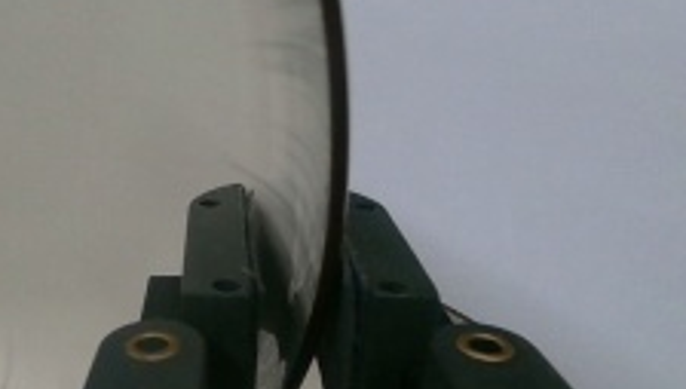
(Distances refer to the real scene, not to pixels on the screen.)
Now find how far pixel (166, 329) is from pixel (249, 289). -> ~1.1 cm
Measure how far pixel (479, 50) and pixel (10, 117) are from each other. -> ~21.3 cm
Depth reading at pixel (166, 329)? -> ~7.2 cm
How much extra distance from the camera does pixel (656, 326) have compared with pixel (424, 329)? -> ~11.7 cm
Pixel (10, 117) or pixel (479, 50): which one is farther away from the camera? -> pixel (479, 50)
